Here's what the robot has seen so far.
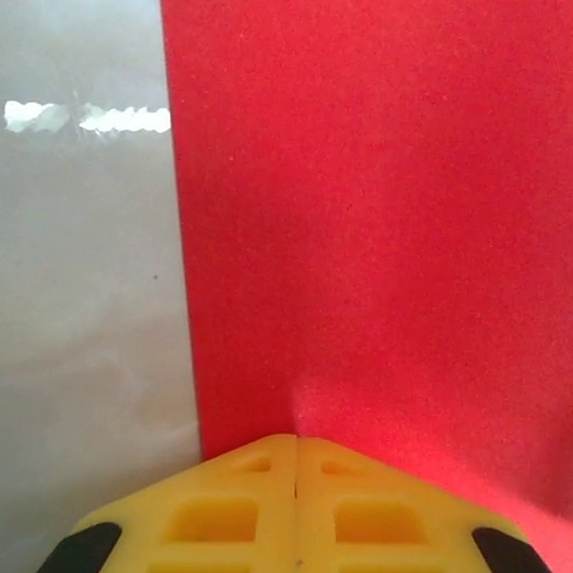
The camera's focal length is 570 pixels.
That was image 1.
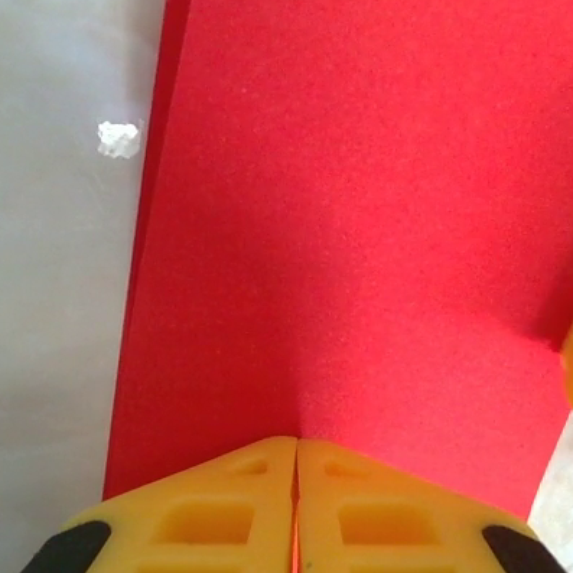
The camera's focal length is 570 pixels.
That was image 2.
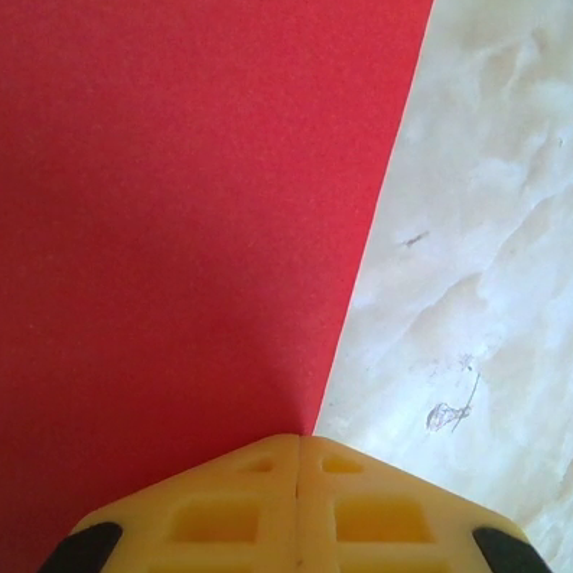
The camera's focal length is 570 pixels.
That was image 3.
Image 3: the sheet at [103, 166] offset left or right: left by 0.02 m
